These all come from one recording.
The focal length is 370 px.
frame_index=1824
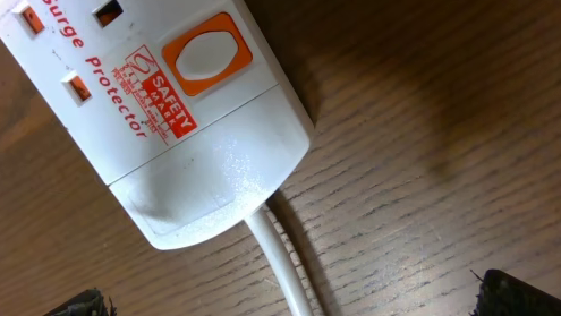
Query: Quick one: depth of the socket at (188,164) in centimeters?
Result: It's about 10.9 cm away.
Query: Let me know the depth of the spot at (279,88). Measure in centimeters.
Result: About 10.7 cm from the camera.
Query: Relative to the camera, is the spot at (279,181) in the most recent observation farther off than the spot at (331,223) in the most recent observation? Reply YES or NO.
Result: NO.
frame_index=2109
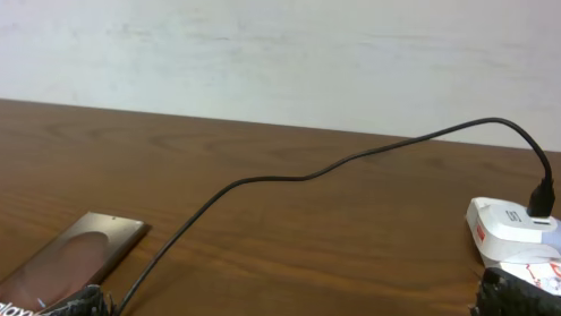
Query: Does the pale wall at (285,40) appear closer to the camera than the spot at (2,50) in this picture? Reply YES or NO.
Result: YES.
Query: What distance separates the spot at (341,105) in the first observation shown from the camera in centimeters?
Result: Roughly 12.2 cm from the viewpoint.
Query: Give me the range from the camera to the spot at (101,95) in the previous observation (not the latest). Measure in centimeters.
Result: Maybe 10.8 cm.
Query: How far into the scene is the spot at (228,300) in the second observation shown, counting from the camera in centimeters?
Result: Maybe 29.6 cm.
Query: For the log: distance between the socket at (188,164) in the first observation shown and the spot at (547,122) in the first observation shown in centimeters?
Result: Around 11.0 cm.
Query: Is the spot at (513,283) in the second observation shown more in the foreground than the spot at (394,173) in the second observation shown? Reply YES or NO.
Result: YES.
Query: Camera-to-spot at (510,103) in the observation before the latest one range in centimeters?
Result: 11.3 cm, roughly.
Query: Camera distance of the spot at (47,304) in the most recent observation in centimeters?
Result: Looks like 28.1 cm.
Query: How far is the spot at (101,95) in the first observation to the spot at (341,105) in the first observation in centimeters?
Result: About 7.4 cm, straight-line.
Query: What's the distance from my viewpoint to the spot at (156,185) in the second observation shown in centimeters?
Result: It's 44.9 cm away.
